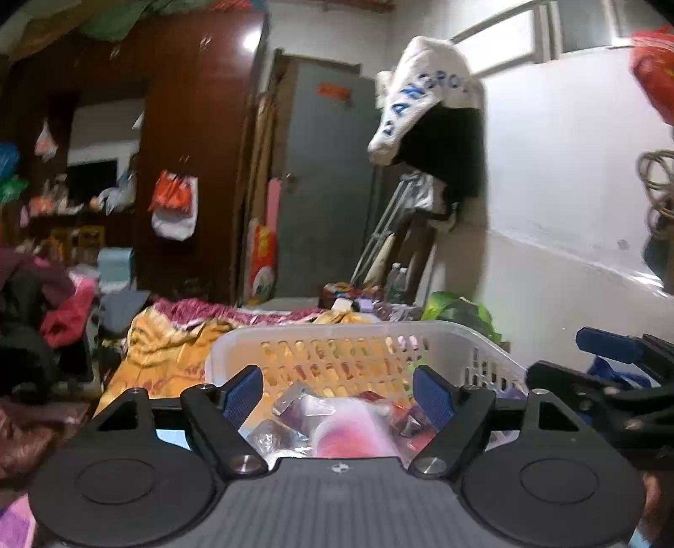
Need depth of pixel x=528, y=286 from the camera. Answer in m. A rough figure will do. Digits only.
0.88
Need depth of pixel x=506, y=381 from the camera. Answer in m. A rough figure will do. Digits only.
0.29
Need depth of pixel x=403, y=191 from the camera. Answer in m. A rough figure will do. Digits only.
1.68
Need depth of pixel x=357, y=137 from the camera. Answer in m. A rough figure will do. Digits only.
2.30
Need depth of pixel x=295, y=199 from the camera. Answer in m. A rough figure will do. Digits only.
2.37
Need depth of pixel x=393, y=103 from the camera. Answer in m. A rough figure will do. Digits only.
0.93
